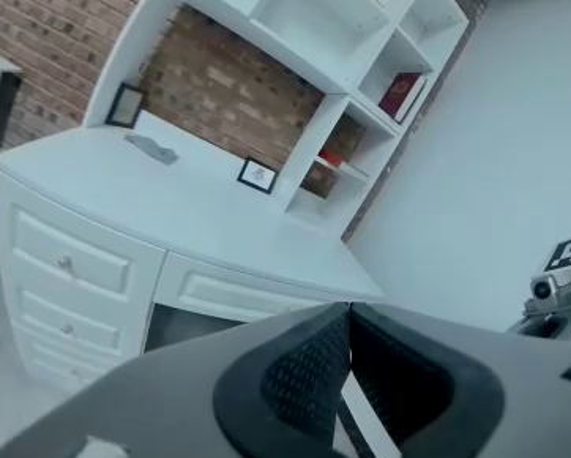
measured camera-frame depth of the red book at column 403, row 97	74.6 centimeters
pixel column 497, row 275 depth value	67.6 centimeters
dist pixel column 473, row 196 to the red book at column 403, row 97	53.9 centimeters
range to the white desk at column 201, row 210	62.6 centimeters
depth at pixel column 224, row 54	82.3 centimeters
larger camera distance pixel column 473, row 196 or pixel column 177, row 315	pixel column 177, row 315
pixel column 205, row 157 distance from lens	93.5 centimeters
